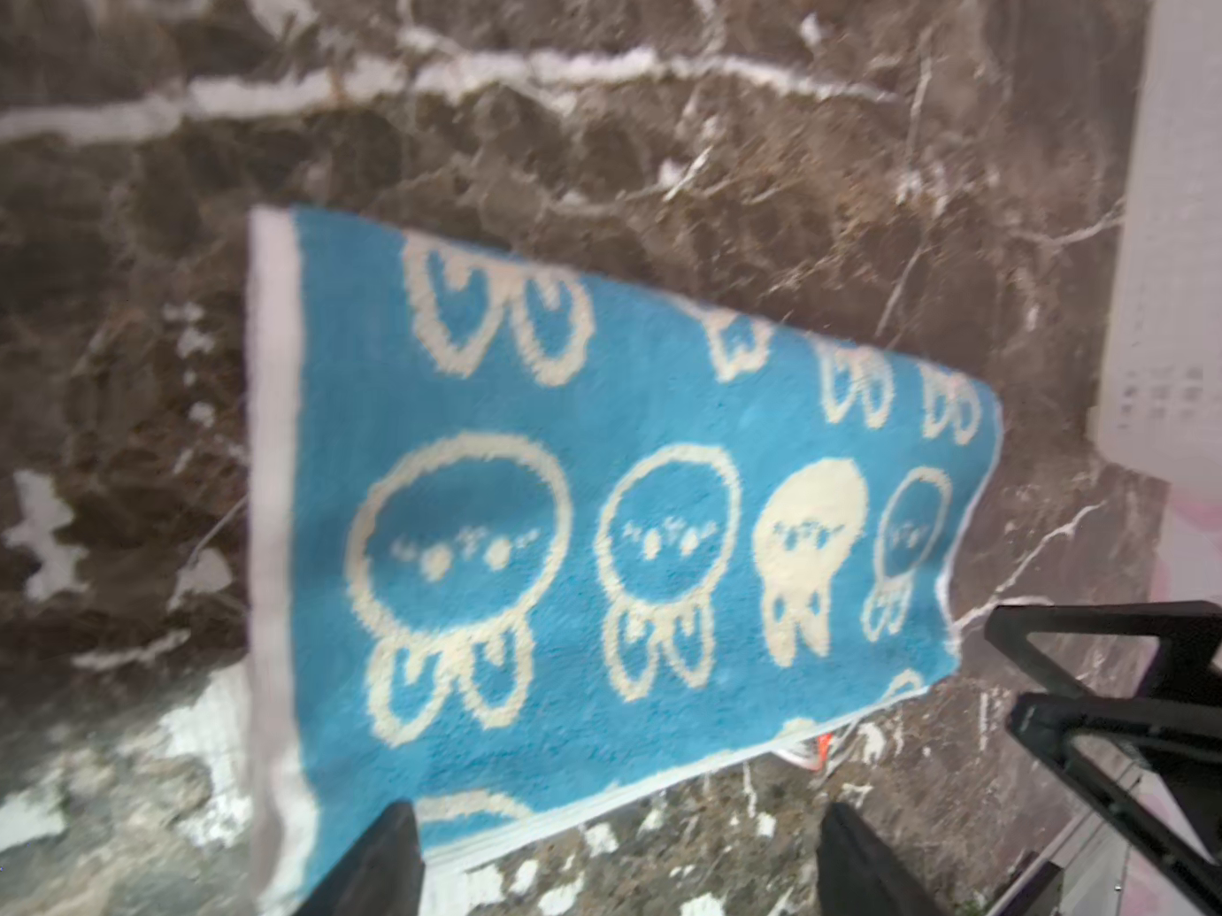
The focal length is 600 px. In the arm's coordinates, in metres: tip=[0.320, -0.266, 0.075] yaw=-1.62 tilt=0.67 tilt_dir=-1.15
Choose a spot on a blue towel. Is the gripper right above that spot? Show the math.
Blue towel: at (610, 506)
Going straight down, the gripper lands at: (473, 698)
Error right in the image ≈ 0.035 m
Error up in the image ≈ 0.039 m
Image right, in the arm's axes = (cos(yaw), sin(yaw)) = (cos(-1.62), sin(-1.62)) = (-0.049, -0.999)
Image up, in the arm's axes = (-sin(yaw), cos(yaw)) = (0.999, -0.049)
Move = error right × image right + error up × image up = 0.035 × (-0.049, -0.999) + 0.039 × (0.999, -0.049) = (0.037, -0.037) m
New position = tip + move = (0.320, -0.266) + (0.037, -0.037) = (0.357, -0.303) m
Distance to move = √(0.037² + (-0.037)²) = 0.052 m
Lined up (within 0.02 m)? 0.052 ≥ 0.02, so no
